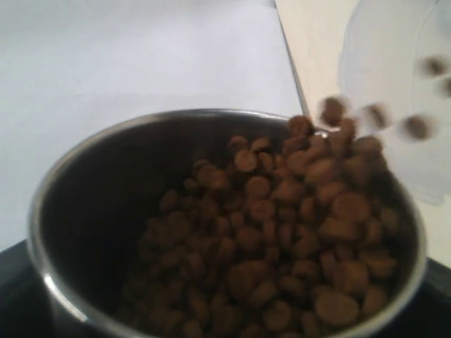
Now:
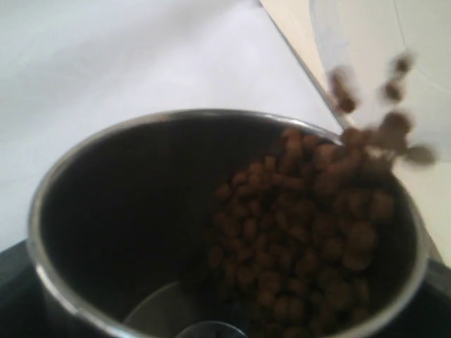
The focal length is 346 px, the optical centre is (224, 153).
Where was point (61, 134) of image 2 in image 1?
[39, 61]
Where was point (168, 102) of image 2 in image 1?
[159, 66]
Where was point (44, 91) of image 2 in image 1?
[33, 10]
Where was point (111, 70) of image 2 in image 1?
[110, 15]
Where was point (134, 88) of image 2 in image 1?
[128, 40]
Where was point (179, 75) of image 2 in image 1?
[177, 44]
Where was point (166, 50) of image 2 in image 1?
[172, 14]
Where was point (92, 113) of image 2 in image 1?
[78, 51]
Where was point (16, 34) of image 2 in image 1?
out of view
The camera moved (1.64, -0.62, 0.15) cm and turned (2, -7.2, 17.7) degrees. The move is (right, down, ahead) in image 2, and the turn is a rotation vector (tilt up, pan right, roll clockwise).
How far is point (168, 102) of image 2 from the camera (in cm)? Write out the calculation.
Match in image 1: (159, 66)
Lens distortion: small
Corrected for the turn = (159, 66) rotated by (-2, 7.2, -17.7) degrees = (182, 97)
Shift in x = 182 − 168 = 14 px
Pixels from centre = 182 − 224 = -42 px
Depth = (focal length × move right − pixels from centre × move ahead) ÷ shift = (346 × 1.64 − (-42) × 0.15) ÷ 14 = (567.44 − (-6.3)) ÷ 14 = 573.74 ÷ 14 = 41.0 cm
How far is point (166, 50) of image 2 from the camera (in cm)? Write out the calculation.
Match in image 1: (172, 14)
Lens distortion: small
Corrected for the turn = (172, 14) rotated by (-2, 7.2, -17.7) degrees = (179, 45)
Shift in x = 179 − 166 = 13 px
Pixels from centre = 179 − 224 = -45 px
Depth = (focal length × move right − pixels from centre × move ahead) ÷ shift = (346 × 1.64 − (-45) × 0.15) ÷ 13 = (567.44 − (-6.75)) ÷ 13 = 574.19 ÷ 13 = 44.2 cm
